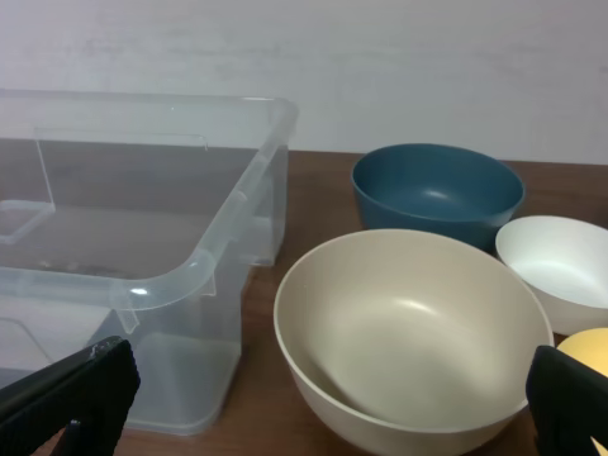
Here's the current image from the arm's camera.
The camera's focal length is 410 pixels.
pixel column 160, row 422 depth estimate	25 centimetres.
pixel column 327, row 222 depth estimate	45 centimetres.
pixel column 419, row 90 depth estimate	54 centimetres.
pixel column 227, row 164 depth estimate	40 centimetres.
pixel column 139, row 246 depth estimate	41 centimetres.
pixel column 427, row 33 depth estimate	50 centimetres.
